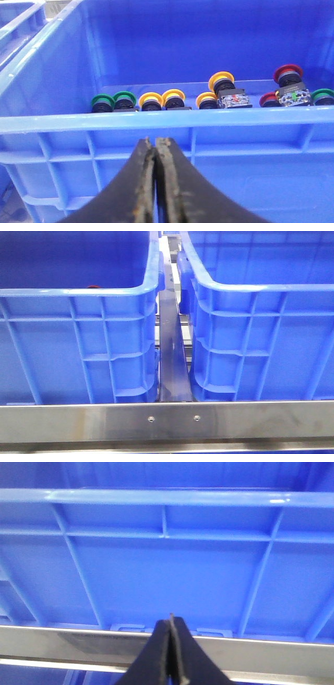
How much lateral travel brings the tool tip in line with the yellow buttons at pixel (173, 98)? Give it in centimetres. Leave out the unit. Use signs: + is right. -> 3.4
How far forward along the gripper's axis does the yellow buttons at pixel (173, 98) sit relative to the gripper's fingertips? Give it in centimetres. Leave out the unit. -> 29.2
